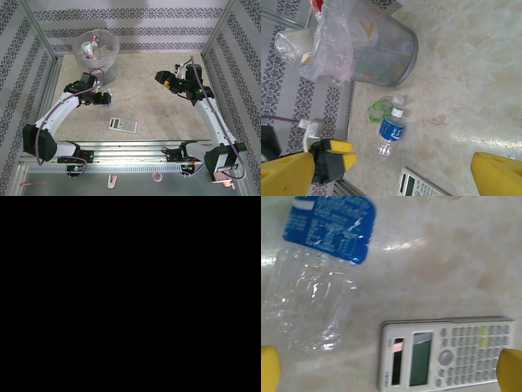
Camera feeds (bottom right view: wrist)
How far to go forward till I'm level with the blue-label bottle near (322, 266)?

0.090 m

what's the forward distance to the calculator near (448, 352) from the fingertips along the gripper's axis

0.127 m

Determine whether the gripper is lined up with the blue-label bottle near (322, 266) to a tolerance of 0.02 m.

no

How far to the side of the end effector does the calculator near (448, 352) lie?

right 0.067 m

